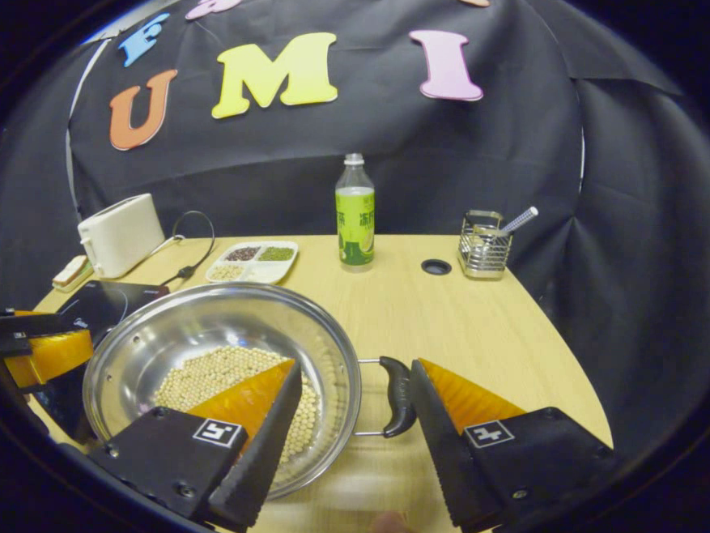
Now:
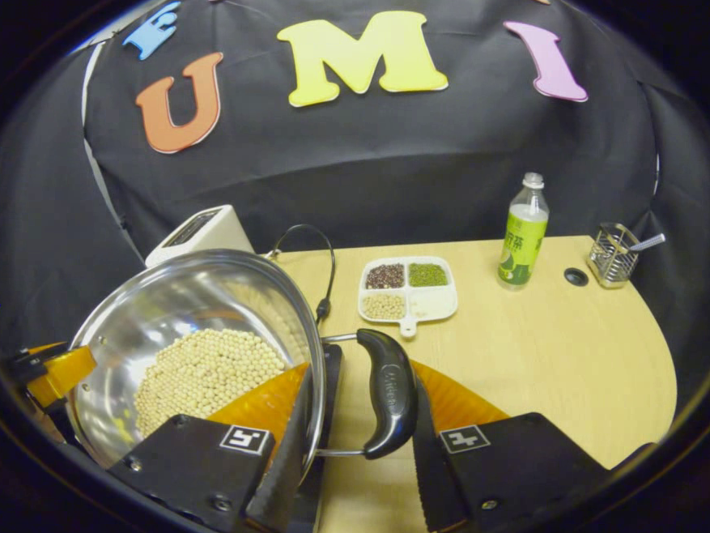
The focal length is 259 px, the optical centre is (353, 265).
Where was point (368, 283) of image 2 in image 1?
[227, 257]
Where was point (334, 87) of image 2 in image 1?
[246, 102]
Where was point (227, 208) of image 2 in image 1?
[145, 196]
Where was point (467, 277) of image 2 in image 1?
[311, 258]
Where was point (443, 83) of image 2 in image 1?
[333, 95]
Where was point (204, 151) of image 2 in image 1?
[147, 150]
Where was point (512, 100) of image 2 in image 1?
[394, 105]
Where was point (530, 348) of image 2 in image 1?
[341, 317]
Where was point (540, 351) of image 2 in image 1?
[351, 322]
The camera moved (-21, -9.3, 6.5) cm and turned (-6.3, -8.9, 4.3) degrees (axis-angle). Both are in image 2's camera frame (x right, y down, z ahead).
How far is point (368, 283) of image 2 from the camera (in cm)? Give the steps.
Match in image 1: (227, 257)
Lens distortion: too large to triangulate
Estimated depth ~ 45.2 cm
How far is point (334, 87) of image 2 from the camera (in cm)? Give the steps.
Match in image 1: (246, 102)
Lens distortion: too large to triangulate
Estimated depth ~ 46.0 cm
